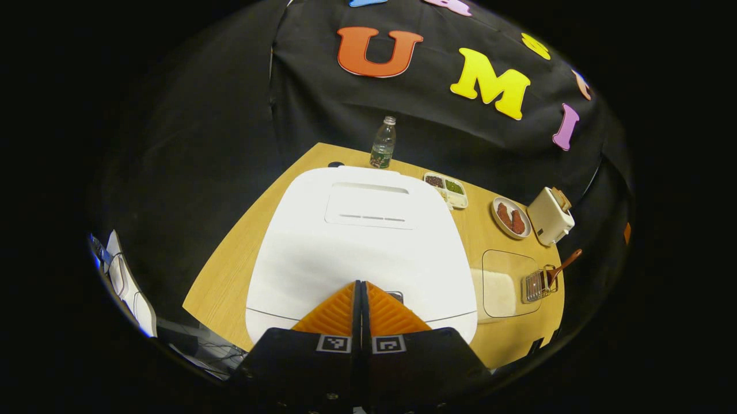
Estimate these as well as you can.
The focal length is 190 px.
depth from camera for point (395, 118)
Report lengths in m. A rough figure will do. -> 0.61 meters.
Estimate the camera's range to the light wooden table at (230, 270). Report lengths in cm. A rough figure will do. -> 26 centimeters.
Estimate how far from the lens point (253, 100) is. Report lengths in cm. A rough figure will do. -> 48 centimeters.
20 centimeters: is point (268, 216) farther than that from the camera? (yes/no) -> Yes.
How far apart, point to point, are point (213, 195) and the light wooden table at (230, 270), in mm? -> 471 millimeters.
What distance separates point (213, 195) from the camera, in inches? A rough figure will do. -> 21 inches.
